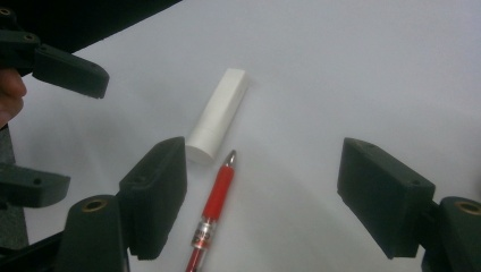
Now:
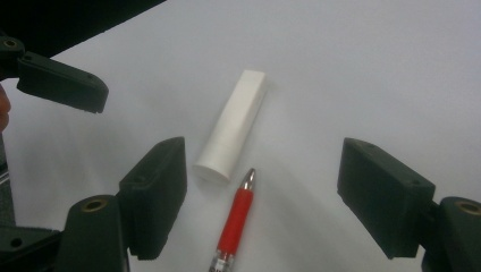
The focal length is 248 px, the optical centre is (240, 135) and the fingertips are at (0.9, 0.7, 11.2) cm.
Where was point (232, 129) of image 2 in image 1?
[216, 117]
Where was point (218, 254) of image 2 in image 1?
[202, 219]
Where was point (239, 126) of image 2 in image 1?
[223, 115]
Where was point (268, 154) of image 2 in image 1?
[248, 139]
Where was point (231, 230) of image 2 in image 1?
[214, 200]
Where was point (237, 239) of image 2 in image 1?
[220, 208]
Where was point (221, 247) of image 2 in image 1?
[205, 214]
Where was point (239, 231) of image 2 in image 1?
[222, 201]
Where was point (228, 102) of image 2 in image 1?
[213, 95]
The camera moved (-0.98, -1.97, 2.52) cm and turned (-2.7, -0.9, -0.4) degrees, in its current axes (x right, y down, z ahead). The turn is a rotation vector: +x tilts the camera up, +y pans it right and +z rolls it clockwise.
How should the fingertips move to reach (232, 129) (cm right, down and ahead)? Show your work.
In image 1: (216, 117)
Lens distortion: small
Corrected for the turn = (216, 117) rotated by (2.7, 0.9, 0.4) degrees = (220, 105)
Disparity in y = 105 - 129 = -24 px
Pixels from centre = 105 - 135 = -30 px
Depth = (focal length * move down - pixels from centre * move ahead) / disparity = (248 * (-1.97) - (-30) * 2.52) / (-24) = (-488.56 - (-75.6)) / (-24) = -412.96 / (-24) = 17.2 cm
Right of the camera = (x - centre x) * depth / focal length = (232 - 240) * 17.2 / 248 = -0.6 cm
Down from the camera = (y - centre y) * depth / focal length = (129 - 135) * 17.2 / 248 = -0.4 cm
From the fingertips = (right, down, depth) - fingertips = (-0.6, -0.4, 17.2) - (0.9, 0.7, 11.2) = (-1.5, -1.1, 6.0) cm
Between the fingers? no
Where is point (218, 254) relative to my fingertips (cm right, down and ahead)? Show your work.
In image 1: (202, 219)
Lens distortion: small
Corrected for the turn = (202, 219) rotated by (2.7, 0.9, 0.4) degrees = (206, 206)
Disparity in y = 206 - 254 = -48 px
Pixels from centre = 206 - 135 = 71 px
Depth = (focal length * move down - pixels from centre * move ahead) / disparity = (248 * (-1.97) - 71 * 2.52) / (-48) = (-488.56 - 178.92) / (-48) = -667.48 / (-48) = 13.9 cm
Right of the camera = (x - centre x) * depth / focal length = (218 - 240) * 13.9 / 248 = -1.2 cm
Down from the camera = (y - centre y) * depth / focal length = (254 - 135) * 13.9 / 248 = 6.7 cm
From the fingertips = (right, down, depth) - fingertips = (-1.2, 6.7, 13.9) - (0.9, 0.7, 11.2) = (-2.1, 6.0, 2.7) cm
Between the fingers? no
